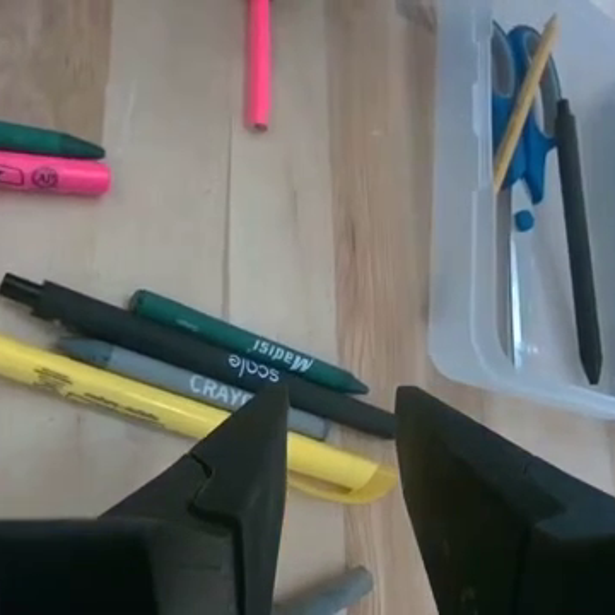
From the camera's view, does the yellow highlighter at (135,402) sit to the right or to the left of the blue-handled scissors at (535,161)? left
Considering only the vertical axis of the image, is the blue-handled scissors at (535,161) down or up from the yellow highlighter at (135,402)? up
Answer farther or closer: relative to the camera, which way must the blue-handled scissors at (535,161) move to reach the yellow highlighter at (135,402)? closer
